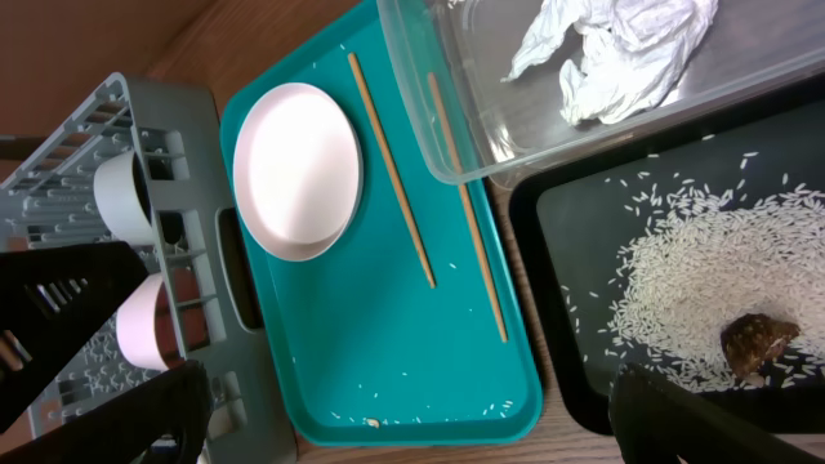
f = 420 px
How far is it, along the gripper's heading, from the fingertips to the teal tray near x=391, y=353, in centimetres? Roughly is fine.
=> 26 centimetres along the approach axis.
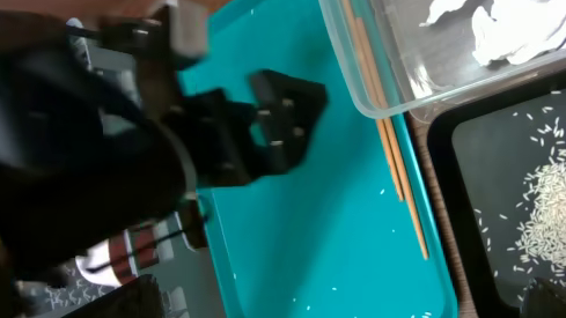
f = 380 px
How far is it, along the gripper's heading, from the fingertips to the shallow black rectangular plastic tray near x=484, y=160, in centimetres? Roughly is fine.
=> 22 centimetres along the approach axis.
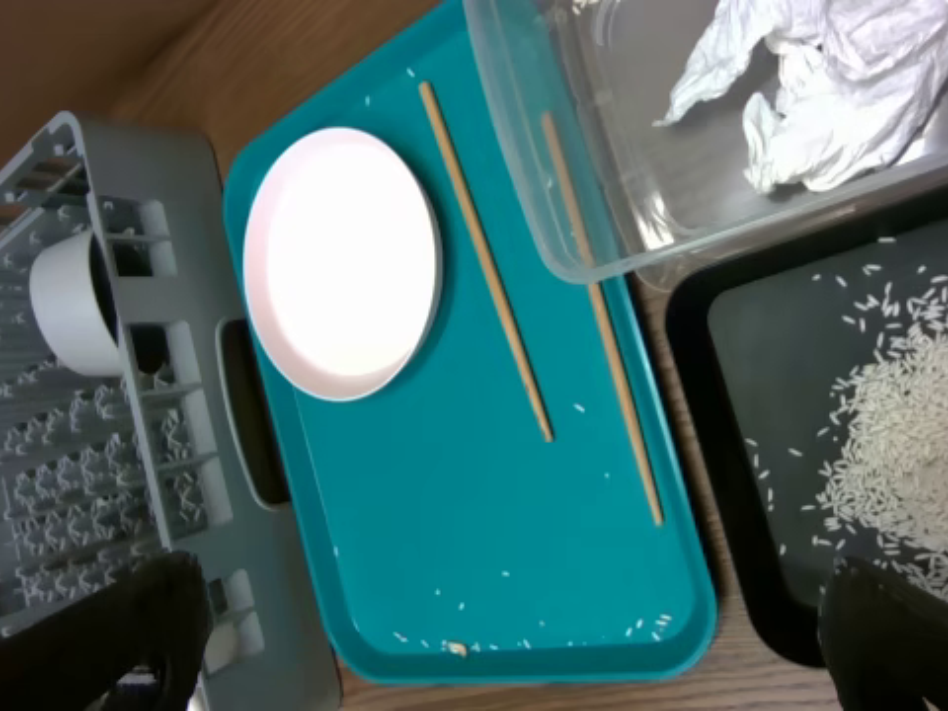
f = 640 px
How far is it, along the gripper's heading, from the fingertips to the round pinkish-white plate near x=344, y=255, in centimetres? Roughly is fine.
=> 38 centimetres along the approach axis.
